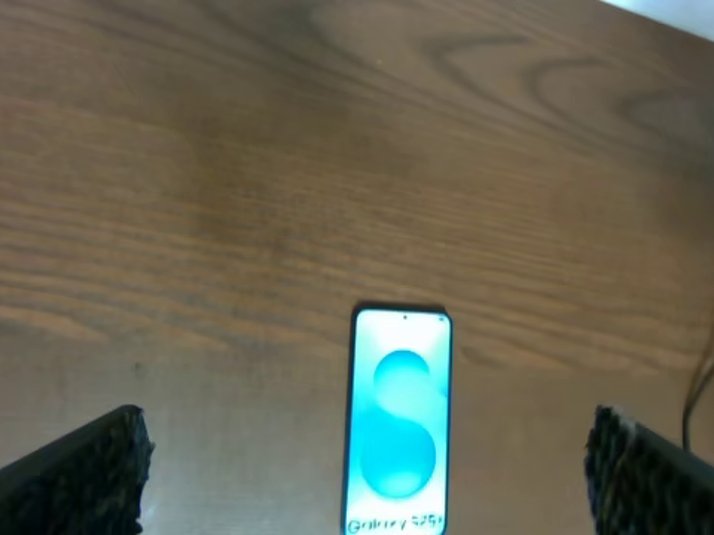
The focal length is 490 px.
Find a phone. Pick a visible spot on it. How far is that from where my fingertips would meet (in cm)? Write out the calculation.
Where the fingertips would meet: at (372, 438), depth ≈ 9.5 cm
Phone: at (400, 333), depth ≈ 34.3 cm
Ahead = object depth − fingertip depth = 34.3 − 9.5 = 24.8 cm
Right of the fingertips ≈ 1.7 cm
Down from the fingertips ≈ 1.3 cm
Distance = √(ahead² + right² + down²) = √(24.8² + 1.7² + 1.3²) = 24.9 cm
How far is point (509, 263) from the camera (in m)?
0.389
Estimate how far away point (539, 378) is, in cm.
38.5
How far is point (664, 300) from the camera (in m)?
0.439
